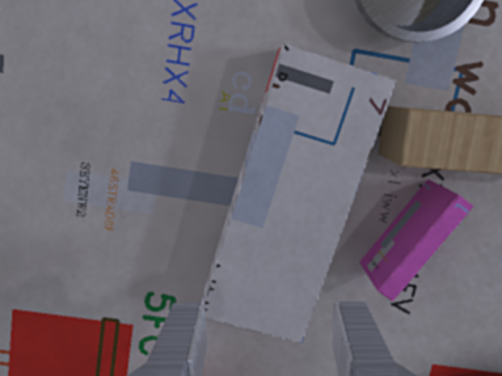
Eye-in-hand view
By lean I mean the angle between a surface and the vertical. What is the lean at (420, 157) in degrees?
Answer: 90
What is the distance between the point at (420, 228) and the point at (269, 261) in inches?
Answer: 2.9
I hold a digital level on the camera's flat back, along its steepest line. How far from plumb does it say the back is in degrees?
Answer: 75
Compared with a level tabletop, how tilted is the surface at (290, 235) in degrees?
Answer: 0
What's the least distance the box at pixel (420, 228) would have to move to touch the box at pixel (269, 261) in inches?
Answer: 1.0
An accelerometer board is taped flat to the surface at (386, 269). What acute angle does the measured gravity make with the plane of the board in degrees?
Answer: 1
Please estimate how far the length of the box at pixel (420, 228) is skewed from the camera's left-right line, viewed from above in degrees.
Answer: 54
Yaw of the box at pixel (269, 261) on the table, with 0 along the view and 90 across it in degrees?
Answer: 19
